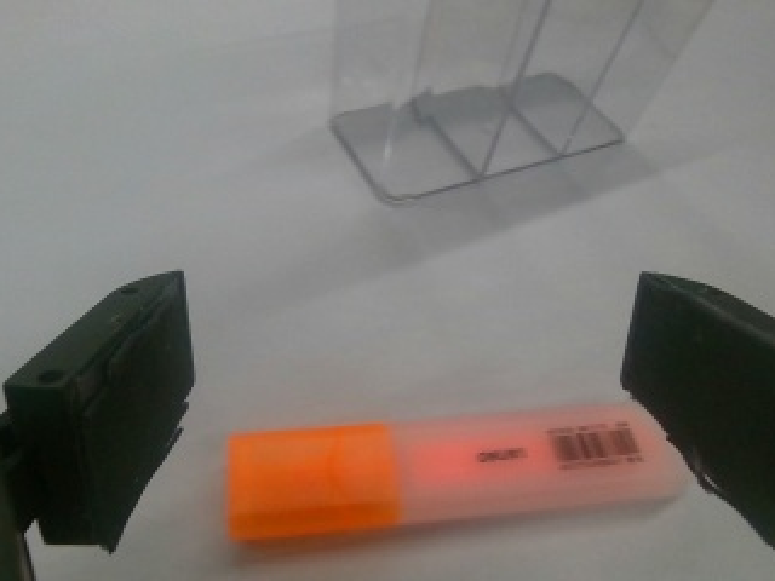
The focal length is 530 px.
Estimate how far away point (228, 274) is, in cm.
17.5
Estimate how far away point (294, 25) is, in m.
0.274
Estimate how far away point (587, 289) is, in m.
0.185
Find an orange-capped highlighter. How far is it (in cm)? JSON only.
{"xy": [362, 478], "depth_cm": 12.4}
